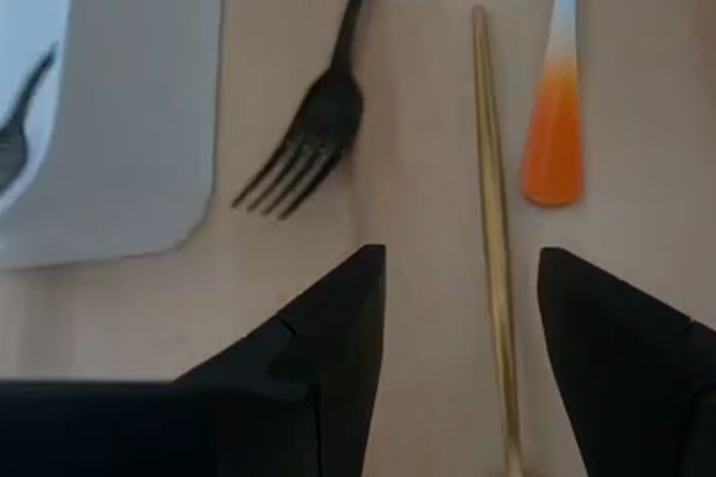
**Question:** A person faces the camera. To push the gold utensil at (500, 263) toward the teal-handled fork at (319, 137), which way should they slide it, their right or left?
A) left B) right
**Answer:** B)

**Question:** If the robot exchanged the positions of the teal-handled fork at (319, 137) and the gold utensil at (500, 263), would the gold utensil at (500, 263) appear on the right or left of the teal-handled fork at (319, 137)?
A) left B) right
**Answer:** A)

